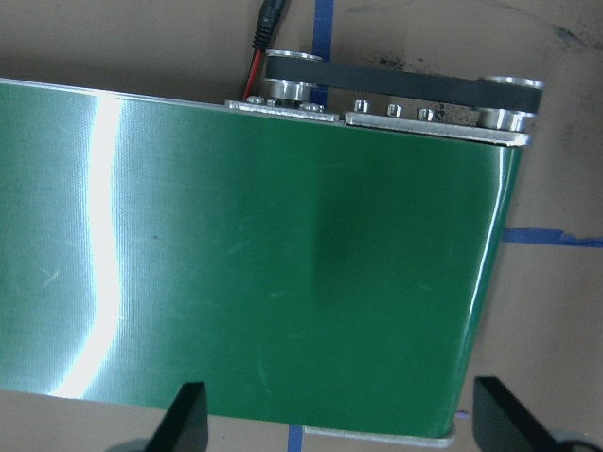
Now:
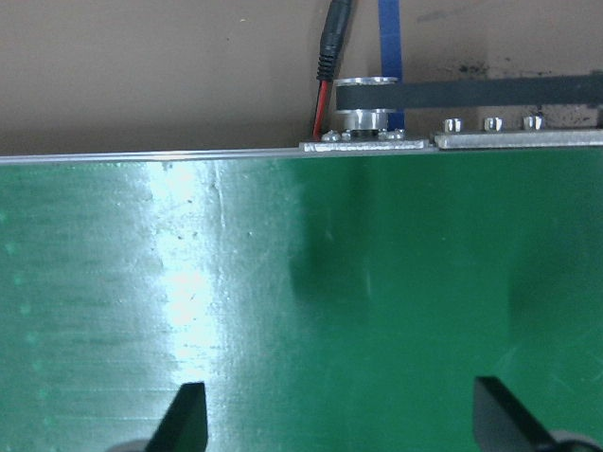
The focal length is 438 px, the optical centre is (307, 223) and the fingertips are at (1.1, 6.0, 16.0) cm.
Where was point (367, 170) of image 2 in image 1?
[283, 133]
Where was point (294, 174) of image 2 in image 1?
[218, 127]
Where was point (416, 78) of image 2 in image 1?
[342, 62]
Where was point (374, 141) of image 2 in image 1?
[292, 109]
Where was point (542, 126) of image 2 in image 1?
[434, 118]
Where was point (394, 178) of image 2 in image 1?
[305, 144]
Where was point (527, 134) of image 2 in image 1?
[418, 122]
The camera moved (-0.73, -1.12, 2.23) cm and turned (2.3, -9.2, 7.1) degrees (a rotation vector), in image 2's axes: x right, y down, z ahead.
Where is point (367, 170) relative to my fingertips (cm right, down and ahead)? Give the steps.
In image 1: (283, 133)
Lens distortion: small
With the camera's turn undone = (283, 133) rotated by (-2.3, 9.2, -7.1) degrees = (343, 150)
Shift in x = 343 - 367 = -24 px
Pixels from centre = 343 - 307 = 36 px
Depth = (focal length * move right - pixels from centre * move ahead) / shift = (438 * (-0.73) - 36 * 2.23) / (-24) = (-319.74 - 80.28) / (-24) = -400.02 / (-24) = 16.7 cm
Right of the camera = (x - centre x) * depth / focal length = (367 - 307) * 16.7 / 438 = 2.3 cm
Down from the camera = (y - centre y) * depth / focal length = (170 - 223) * 16.7 / 438 = -2.0 cm
From the fingertips = (right, down, depth) - fingertips = (2.3, -2.0, 16.7) - (1.1, 6.0, 16.0) = (1.2, -8.0, 0.7) cm
Would the fingertips close on that exact spot? no
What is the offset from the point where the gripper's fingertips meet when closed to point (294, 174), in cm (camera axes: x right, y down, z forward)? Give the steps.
In image 1: (218, 127)
Lens distortion: small
With the camera's turn undone = (218, 127) rotated by (-2.3, 9.2, -7.1) degrees = (280, 154)
Shift in y = 154 - 174 = -20 px
Pixels from centre = 154 - 223 = -69 px
Depth = (focal length * move down - pixels from centre * move ahead) / shift = (438 * (-1.12) - (-69) * 2.23) / (-20) = (-490.56 - (-153.87)) / (-20) = -336.69 / (-20) = 16.8 cm
Right of the camera = (x - centre x) * depth / focal length = (294 - 307) * 16.8 / 438 = -0.5 cm
Down from the camera = (y - centre y) * depth / focal length = (174 - 223) * 16.8 / 438 = -1.9 cm
From the fingertips = (right, down, depth) - fingertips = (-0.5, -1.9, 16.8) - (1.1, 6.0, 16.0) = (-1.6, -7.9, 0.8) cm
Would the fingertips close on that exact spot? no
